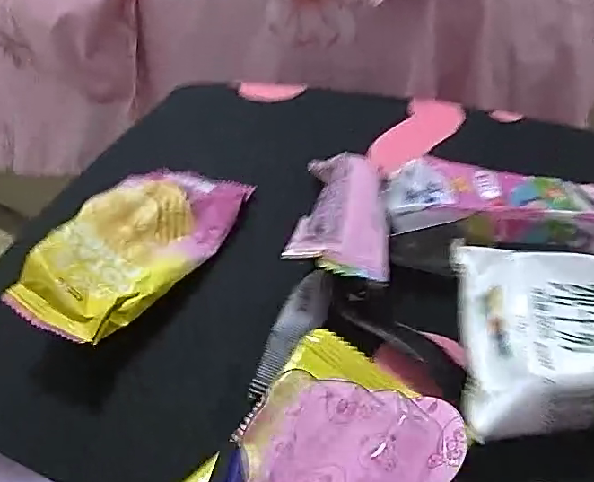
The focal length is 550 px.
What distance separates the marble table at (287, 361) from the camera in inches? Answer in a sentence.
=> This photo doesn't show any marble table.
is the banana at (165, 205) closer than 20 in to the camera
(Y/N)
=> I can't see the banana here.
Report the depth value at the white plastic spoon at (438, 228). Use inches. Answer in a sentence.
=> There isn't a white plastic spoon in this view.
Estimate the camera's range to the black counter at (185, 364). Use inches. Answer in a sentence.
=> The black counter at (185, 364) is at a depth of 8.1 in.
